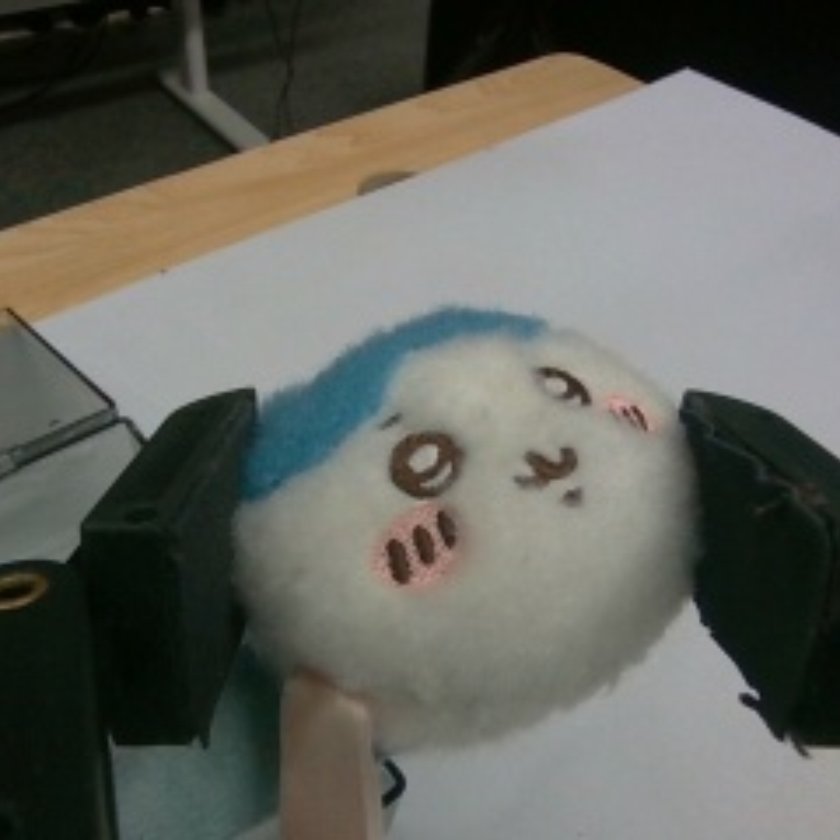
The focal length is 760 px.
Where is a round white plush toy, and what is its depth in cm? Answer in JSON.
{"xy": [463, 519], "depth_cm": 7.1}
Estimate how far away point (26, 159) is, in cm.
155.3
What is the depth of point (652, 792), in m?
0.196
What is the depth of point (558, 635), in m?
0.072
